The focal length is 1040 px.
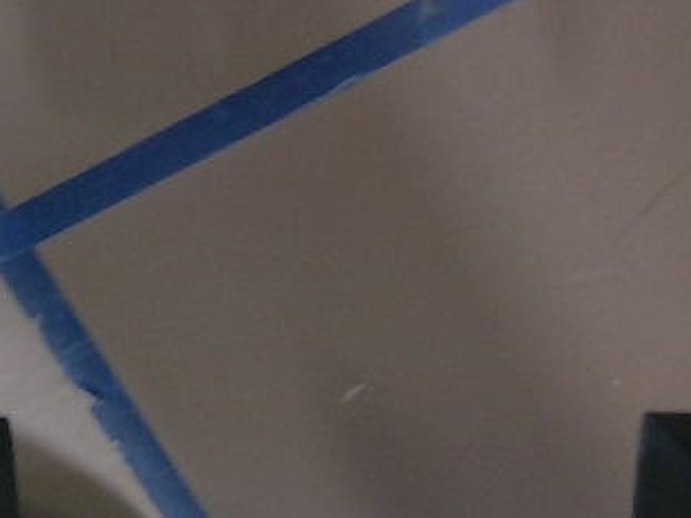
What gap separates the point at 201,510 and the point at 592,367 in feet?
0.323

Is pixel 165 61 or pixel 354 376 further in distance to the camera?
pixel 354 376

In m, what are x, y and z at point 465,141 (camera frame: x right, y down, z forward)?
(0.025, -0.025, 0.219)

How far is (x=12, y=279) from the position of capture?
8.61 inches

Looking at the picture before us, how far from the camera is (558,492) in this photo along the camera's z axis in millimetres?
265

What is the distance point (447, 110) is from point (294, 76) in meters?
0.033

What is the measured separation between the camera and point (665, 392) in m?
0.256

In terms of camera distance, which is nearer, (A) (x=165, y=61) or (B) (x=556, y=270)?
(A) (x=165, y=61)

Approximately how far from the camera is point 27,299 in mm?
221

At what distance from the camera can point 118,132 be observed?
0.208 meters

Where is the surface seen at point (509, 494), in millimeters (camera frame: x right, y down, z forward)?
(40, 57, 263)

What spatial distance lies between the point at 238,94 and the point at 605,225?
0.282 ft

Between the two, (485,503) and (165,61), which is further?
(485,503)

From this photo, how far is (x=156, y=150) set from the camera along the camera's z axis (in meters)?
0.211

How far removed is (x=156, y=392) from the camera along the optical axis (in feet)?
0.776

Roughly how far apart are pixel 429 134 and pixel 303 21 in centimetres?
3.6

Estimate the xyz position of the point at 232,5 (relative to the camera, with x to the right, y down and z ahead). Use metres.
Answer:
(-0.022, -0.050, 0.199)

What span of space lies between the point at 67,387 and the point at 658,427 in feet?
0.448

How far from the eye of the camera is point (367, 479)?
255mm

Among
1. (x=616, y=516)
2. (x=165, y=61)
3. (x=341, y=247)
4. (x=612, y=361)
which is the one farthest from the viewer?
(x=616, y=516)

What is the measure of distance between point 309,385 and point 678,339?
86 mm

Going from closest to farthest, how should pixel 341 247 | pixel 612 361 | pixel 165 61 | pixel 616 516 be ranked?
pixel 165 61 → pixel 341 247 → pixel 612 361 → pixel 616 516

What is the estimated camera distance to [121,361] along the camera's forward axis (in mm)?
231
